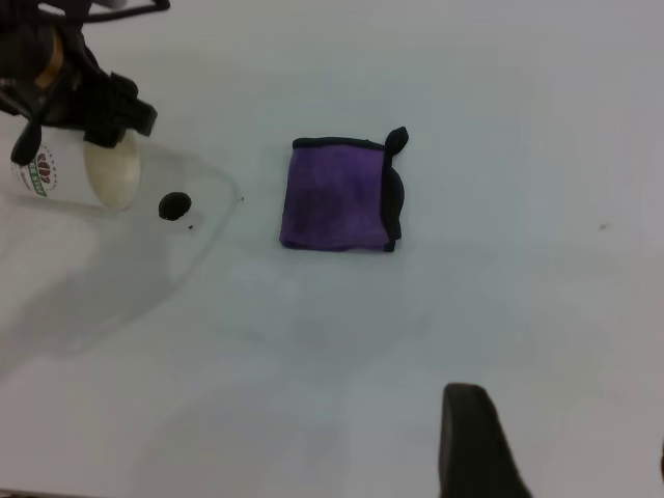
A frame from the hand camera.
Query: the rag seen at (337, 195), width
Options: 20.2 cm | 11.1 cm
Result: 11.1 cm
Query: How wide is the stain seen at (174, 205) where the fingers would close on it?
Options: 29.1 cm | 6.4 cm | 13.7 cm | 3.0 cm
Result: 3.0 cm
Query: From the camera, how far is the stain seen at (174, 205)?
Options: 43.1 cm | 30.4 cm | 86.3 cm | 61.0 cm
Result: 61.0 cm
